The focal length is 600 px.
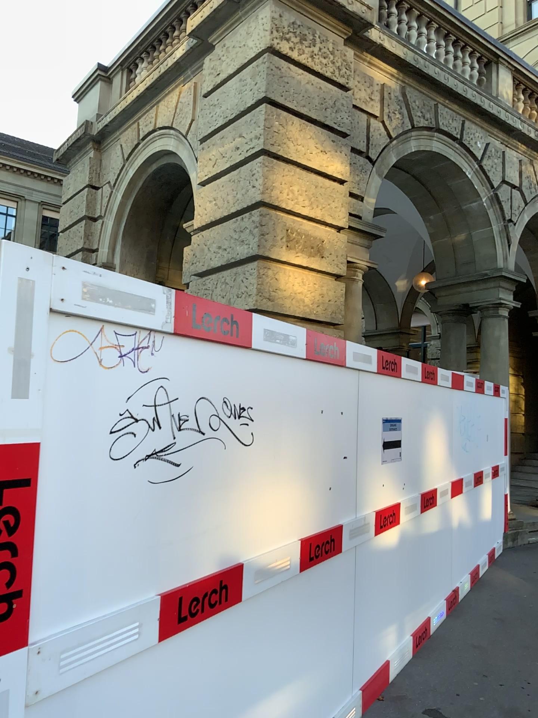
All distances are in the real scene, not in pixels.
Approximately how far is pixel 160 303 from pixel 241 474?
85 centimetres

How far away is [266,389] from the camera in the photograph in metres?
2.59

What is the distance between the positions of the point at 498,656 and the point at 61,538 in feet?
12.6

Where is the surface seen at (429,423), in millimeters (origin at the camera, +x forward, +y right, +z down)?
(4582, 1235, 555)

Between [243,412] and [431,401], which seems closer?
[243,412]

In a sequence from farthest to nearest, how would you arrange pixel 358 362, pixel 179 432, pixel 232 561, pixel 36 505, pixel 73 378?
pixel 358 362, pixel 232 561, pixel 179 432, pixel 73 378, pixel 36 505

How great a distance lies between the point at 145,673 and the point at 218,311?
1246 millimetres

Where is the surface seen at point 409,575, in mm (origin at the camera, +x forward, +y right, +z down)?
(4340, 1027, 1627)

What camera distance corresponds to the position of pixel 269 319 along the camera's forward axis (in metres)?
2.61

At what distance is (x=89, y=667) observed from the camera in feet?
5.46

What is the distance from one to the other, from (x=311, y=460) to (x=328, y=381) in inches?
16.7

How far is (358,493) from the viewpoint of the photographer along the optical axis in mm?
3467

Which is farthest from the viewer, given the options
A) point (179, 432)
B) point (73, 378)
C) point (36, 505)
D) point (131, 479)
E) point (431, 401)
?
point (431, 401)

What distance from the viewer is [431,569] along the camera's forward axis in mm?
4805

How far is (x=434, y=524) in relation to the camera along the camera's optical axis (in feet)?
15.8

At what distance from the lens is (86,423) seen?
1696 millimetres

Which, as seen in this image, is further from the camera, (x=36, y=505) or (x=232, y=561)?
(x=232, y=561)

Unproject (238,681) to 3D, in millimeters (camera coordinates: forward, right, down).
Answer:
(2355, -117, 1303)

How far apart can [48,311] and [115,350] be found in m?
0.27

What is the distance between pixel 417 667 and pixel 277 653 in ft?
6.15

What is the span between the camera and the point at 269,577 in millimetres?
2578

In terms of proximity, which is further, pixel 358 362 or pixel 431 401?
pixel 431 401

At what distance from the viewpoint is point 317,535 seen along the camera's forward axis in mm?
2967
